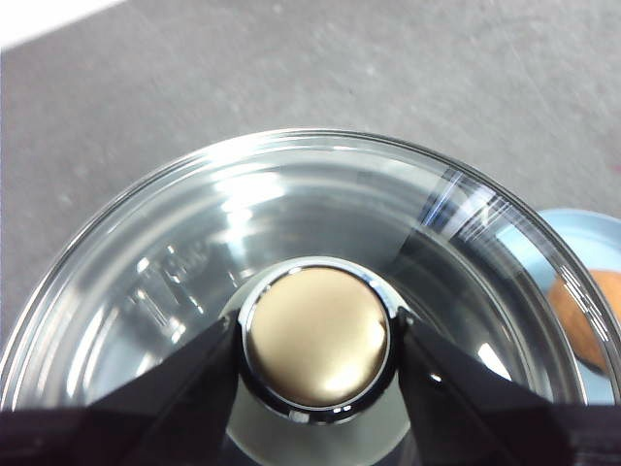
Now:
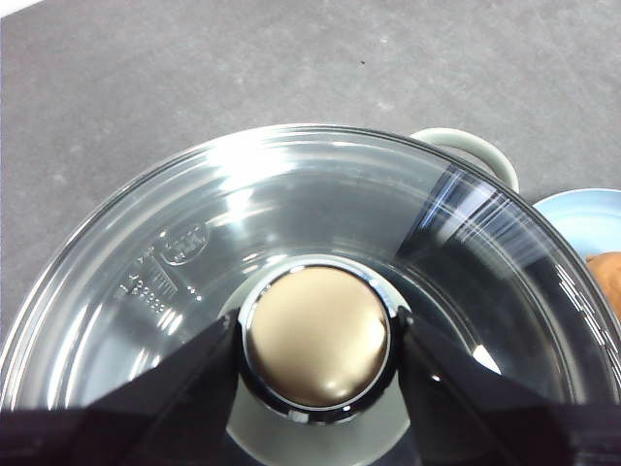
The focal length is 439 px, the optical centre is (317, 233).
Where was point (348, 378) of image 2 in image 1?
moved
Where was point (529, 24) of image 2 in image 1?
[505, 57]
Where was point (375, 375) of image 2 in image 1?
moved
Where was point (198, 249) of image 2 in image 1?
[199, 266]
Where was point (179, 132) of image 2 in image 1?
[178, 156]
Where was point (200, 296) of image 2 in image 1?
[200, 309]
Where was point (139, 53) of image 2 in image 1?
[141, 82]
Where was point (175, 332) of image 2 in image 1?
[177, 342]
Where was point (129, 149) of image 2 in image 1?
[132, 172]
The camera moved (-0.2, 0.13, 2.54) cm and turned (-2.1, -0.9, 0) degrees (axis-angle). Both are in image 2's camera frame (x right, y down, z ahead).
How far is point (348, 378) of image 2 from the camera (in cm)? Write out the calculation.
Same point in image 1: it moved, so can't triangulate
Depth by eye ≈ 10.4 cm
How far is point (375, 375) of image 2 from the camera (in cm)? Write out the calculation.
Same point in image 1: it moved, so can't triangulate
Depth by eye ≈ 10.5 cm
